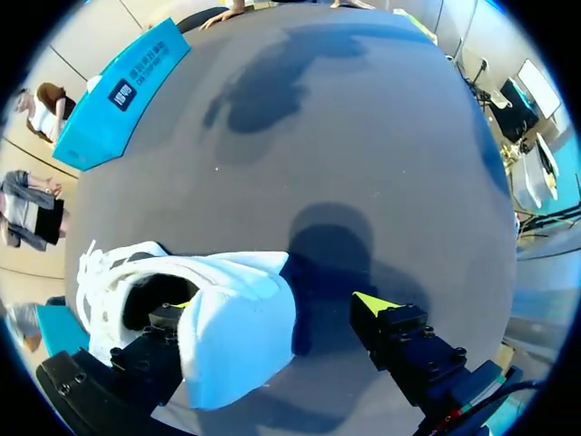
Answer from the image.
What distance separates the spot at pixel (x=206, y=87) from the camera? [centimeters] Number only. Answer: 23.4
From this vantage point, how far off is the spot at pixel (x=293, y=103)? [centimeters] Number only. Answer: 19.6
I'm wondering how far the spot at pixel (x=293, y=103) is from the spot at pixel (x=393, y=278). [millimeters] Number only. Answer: 214
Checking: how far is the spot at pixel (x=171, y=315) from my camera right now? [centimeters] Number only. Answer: 6.3
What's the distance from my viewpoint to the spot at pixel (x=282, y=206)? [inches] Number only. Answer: 6.7
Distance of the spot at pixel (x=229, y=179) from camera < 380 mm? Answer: Yes.
